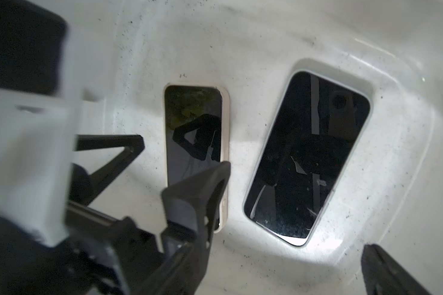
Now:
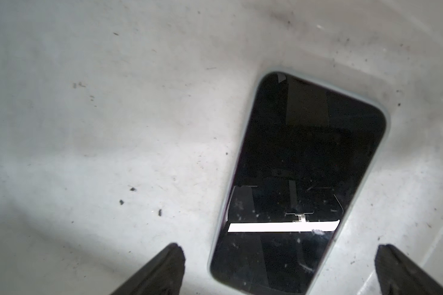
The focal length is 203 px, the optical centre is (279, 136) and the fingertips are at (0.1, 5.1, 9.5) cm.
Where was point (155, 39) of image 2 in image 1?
[233, 50]
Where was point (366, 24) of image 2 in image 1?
[358, 46]
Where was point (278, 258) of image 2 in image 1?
[292, 202]
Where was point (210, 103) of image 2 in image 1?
[260, 91]
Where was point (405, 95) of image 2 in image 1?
[386, 91]
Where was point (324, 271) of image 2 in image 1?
[326, 222]
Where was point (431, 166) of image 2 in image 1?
[405, 142]
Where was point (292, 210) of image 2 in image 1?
[304, 171]
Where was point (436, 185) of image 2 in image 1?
[408, 156]
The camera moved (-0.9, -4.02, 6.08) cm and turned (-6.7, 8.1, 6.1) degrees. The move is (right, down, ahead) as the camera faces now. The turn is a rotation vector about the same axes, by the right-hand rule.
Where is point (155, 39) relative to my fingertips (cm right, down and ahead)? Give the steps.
In image 1: (233, 50)
Lens distortion: small
With the camera's turn undone = (233, 50) rotated by (6.7, -8.1, -6.1) degrees = (186, 23)
Parallax in x = 186 − 155 = 31 px
Pixels from centre = 186 − 279 = -93 px
Depth = (focal length × move right − pixels from centre × move ahead) ÷ parallax = (203 × (-0.9) − (-93) × 6.08) ÷ 31 = (-182.7 − (-565.44)) ÷ 31 = 382.74 ÷ 31 = 12.3 cm
Right of the camera ≈ -7.5 cm
Down from the camera ≈ -5.4 cm
From the fingertips = (right, down, depth) − fingertips = (-7.5, -5.4, 12.3) − (0.1, 5.1, 9.5) = (-7.6, -10.5, 2.8) cm
Between the fingers? no
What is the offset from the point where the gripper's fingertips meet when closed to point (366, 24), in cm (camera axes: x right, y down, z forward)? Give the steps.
In image 1: (358, 46)
Lens distortion: small
With the camera's turn undone = (358, 46) rotated by (6.7, -8.1, -6.1) degrees = (319, 14)
Parallax in x = 319 − 366 = -47 px
Pixels from centre = 319 − 279 = 40 px
Depth = (focal length × move right − pixels from centre × move ahead) ÷ parallax = (203 × (-0.9) − 40 × 6.08) ÷ (-47) = (-182.7 − 243.2) ÷ (-47) = -425.9 ÷ (-47) = 9.1 cm
Right of the camera ≈ 3.9 cm
Down from the camera ≈ -4.6 cm
From the fingertips = (right, down, depth) − fingertips = (3.9, -4.6, 9.1) − (0.1, 5.1, 9.5) = (3.8, -9.7, -0.4) cm
Between the fingers? no
